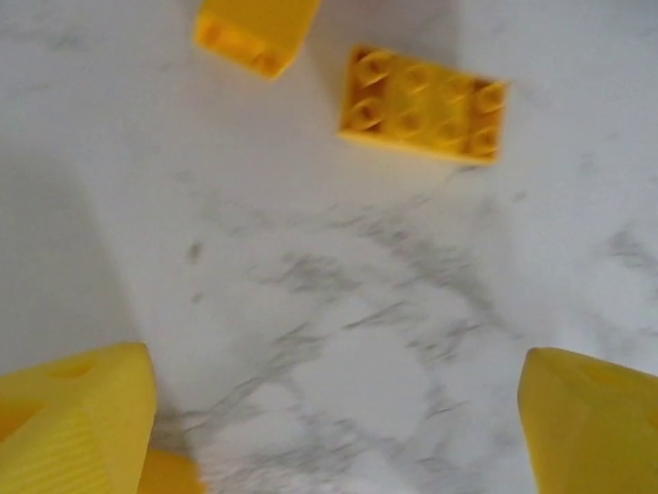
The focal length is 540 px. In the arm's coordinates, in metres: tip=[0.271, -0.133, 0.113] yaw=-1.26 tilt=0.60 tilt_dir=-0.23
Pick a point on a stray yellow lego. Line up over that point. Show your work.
Stray yellow lego: at (408, 103)
Where the gripper would land: (243, 285)
Gap right in the picture ~ 0.056 m
Gap up in the picture ~ 0.066 m
Picture right, in the arm's axes = (cos(yaw), sin(yaw)) = (cos(-1.26), sin(-1.26)) = (0.306, -0.952)
Picture up, in the arm's axes = (-sin(yaw), cos(yaw)) = (0.952, 0.306)
Move = gap right * picture right + gap up * picture up = 0.056 * (0.306, -0.952) + 0.066 * (0.952, 0.306) = (0.080, -0.033) m
New position = tip + move = (0.271, -0.133) + (0.080, -0.033) = (0.351, -0.166) m
Distance to move = sqrt(0.080**2 + (-0.033)**2) = 0.087 m
Lined up to begin with (within 0.02 m)? 0.087 >= 0.02, so no
